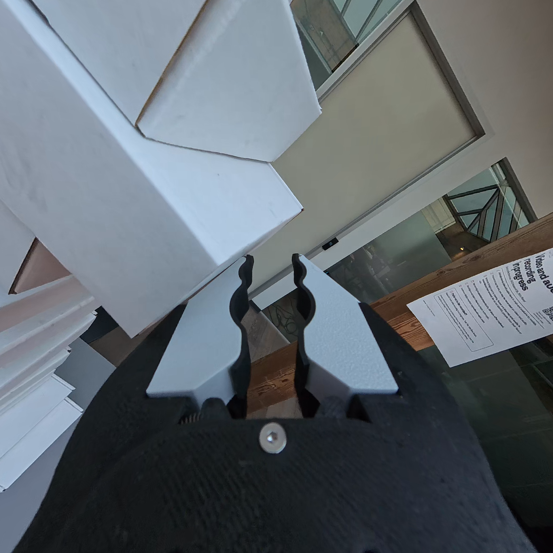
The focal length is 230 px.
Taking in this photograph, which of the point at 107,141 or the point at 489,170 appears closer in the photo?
the point at 107,141

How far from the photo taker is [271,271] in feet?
8.130

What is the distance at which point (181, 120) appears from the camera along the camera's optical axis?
7.2cm

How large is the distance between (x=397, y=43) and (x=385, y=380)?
7.460ft

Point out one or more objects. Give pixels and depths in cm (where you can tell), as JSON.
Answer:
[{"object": "sheet", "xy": [493, 308], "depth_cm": 72.1}, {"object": "beam", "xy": [448, 278]}, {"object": "large white box", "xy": [119, 209], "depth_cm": 6.7}]

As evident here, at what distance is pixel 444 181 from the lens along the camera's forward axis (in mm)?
1726

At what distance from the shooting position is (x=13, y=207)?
0.250 feet

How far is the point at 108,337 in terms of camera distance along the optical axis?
141.7 centimetres

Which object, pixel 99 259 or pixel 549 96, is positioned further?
pixel 549 96

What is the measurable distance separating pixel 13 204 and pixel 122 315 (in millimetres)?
49

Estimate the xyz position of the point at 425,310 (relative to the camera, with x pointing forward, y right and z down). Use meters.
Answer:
(0.783, 0.503, 0.116)

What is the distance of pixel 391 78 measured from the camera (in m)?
1.609

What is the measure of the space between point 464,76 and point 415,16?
484 millimetres

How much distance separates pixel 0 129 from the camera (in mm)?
66

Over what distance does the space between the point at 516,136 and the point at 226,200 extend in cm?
234.3

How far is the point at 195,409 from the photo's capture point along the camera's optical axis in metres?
0.064

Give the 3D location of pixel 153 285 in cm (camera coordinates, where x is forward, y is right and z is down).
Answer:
(7.4, -3.9, 0.3)

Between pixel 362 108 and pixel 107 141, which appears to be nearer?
pixel 107 141
